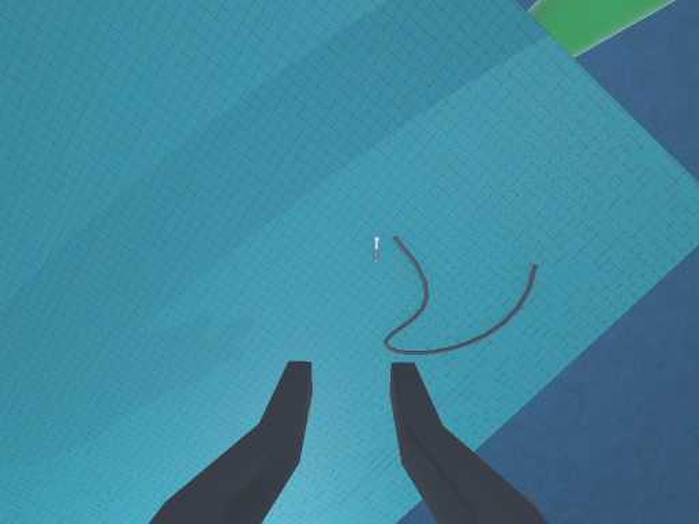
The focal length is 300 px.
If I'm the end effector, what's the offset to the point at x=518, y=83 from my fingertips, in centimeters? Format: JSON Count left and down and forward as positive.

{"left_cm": -13.9, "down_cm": -14.8, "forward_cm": 19.2}

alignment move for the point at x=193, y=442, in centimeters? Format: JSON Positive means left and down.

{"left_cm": 18.5, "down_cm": 22.6}

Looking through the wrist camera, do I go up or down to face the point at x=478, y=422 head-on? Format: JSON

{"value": "down"}

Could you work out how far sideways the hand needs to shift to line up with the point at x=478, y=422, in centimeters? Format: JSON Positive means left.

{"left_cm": -14.3}

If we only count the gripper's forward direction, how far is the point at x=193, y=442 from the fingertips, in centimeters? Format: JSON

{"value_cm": 18.9}

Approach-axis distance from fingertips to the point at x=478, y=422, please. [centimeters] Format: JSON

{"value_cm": 18.9}

